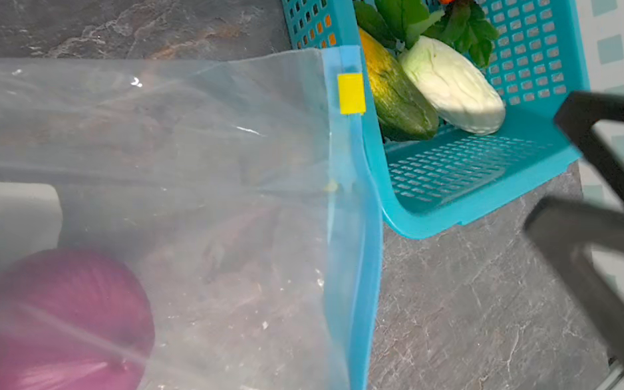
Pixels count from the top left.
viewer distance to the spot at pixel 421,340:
394 mm
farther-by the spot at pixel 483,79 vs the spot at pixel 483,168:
59 mm
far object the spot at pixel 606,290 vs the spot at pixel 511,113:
the spot at pixel 511,113
